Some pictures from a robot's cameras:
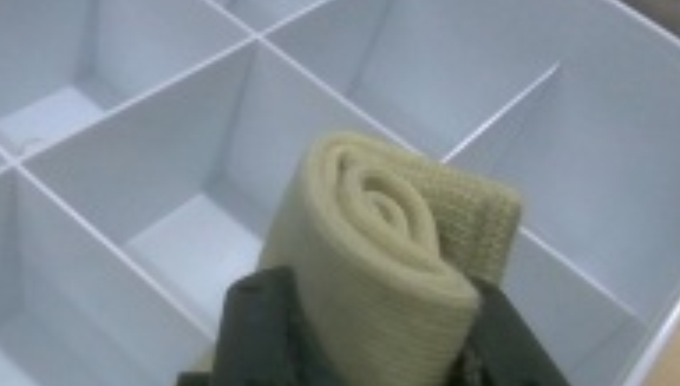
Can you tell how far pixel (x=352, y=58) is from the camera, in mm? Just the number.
272
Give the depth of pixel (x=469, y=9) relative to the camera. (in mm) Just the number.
258
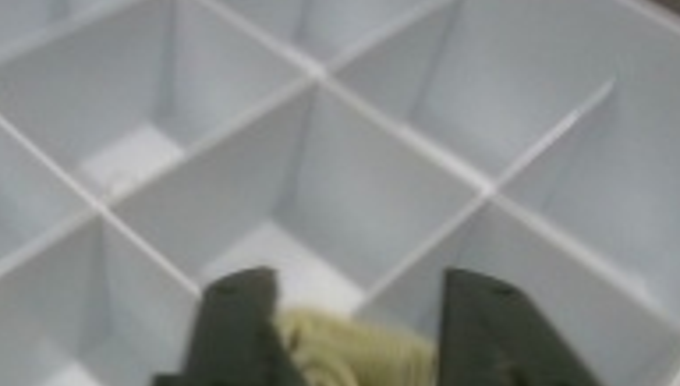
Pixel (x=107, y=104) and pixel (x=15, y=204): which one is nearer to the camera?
pixel (x=15, y=204)
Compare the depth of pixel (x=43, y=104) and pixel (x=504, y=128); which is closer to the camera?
pixel (x=43, y=104)
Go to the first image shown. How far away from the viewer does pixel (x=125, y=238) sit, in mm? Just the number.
223
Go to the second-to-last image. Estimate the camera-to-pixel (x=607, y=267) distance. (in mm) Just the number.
257
